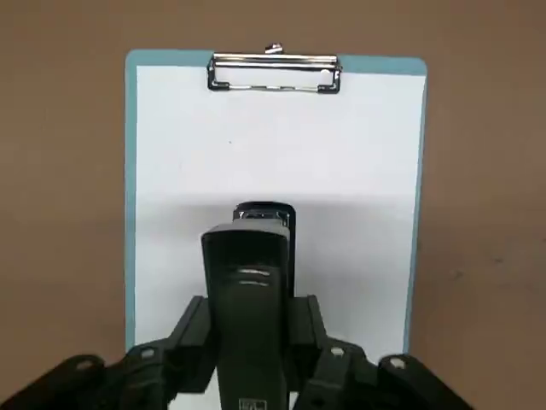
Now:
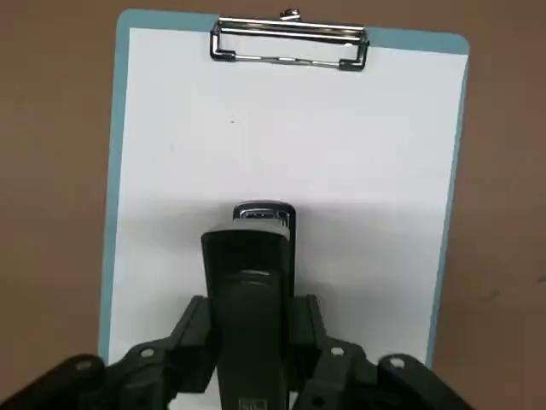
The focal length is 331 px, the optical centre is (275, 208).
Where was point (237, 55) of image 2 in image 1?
[231, 86]
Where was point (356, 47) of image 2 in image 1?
[331, 73]
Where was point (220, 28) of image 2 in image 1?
[215, 63]
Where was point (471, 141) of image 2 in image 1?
[432, 147]
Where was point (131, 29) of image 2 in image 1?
[138, 67]
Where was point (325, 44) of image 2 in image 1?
[305, 72]
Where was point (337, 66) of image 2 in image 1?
[316, 90]
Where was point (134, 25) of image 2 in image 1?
[140, 63]
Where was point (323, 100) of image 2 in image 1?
[306, 119]
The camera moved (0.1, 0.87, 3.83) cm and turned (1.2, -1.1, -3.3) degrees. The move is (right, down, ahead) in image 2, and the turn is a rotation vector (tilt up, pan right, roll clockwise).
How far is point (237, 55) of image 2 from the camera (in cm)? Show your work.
Same point in image 1: (231, 86)
Lens distortion: small
Without the rotation = (231, 86) rotated by (-1.2, 1.1, 3.3) degrees = (245, 92)
Shift in y = 92 − 55 = 37 px
Pixels from centre = 92 − 208 = -116 px
Depth = (focal length × move down − pixels from centre × move ahead) ÷ shift = (331 × 0.87 − (-116) × 3.83) ÷ 37 = (287.97 − (-444.28)) ÷ 37 = 732.25 ÷ 37 = 19.8 cm
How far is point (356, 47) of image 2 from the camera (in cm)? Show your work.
Same point in image 1: (331, 73)
Lens distortion: small
Without the rotation = (331, 73) rotated by (-1.2, 1.1, 3.3) degrees = (345, 84)
Shift in y = 84 − 47 = 37 px
Pixels from centre = 84 − 208 = -124 px
Depth = (focal length × move down − pixels from centre × move ahead) ÷ shift = (331 × 0.87 − (-124) × 3.83) ÷ 37 = (287.97 − (-474.92)) ÷ 37 = 762.89 ÷ 37 = 20.6 cm
